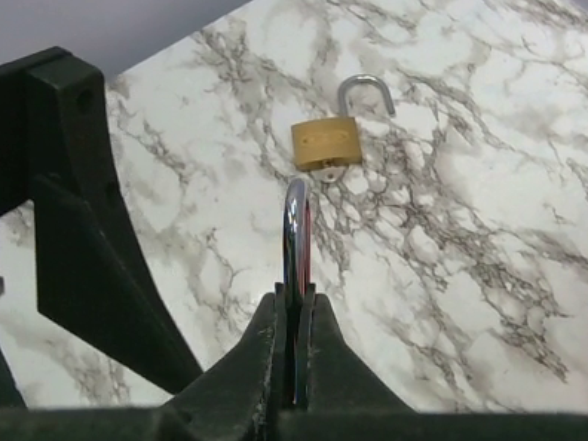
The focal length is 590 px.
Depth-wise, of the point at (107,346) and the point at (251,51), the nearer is the point at (107,346).
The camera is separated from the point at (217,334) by 51.5 cm.
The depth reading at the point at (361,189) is 56.9 cm.
